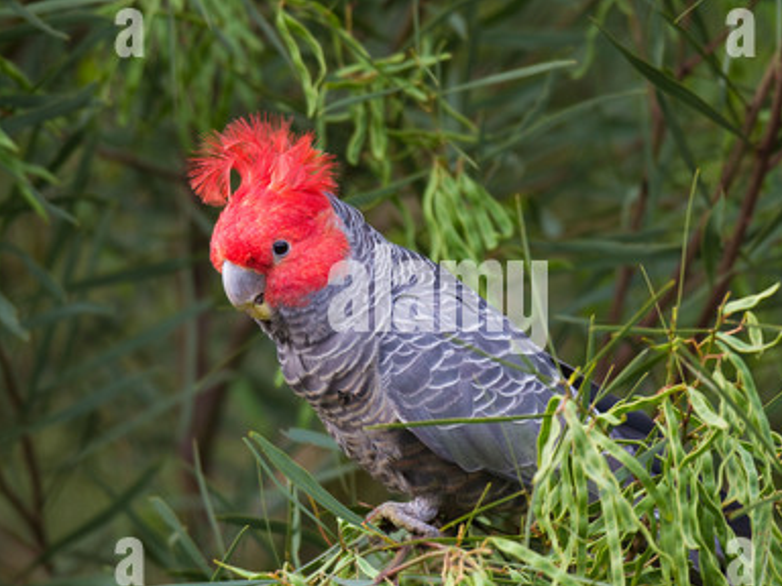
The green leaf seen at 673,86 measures 0.8 centimetres across.
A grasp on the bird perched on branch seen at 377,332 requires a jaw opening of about 9.6 centimetres.
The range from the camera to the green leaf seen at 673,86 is 92.0 centimetres.
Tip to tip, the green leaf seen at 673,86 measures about 9.9 centimetres.
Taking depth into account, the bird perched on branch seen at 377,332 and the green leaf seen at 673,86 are 21.3 centimetres apart.
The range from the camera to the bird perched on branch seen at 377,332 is 87.0 centimetres.
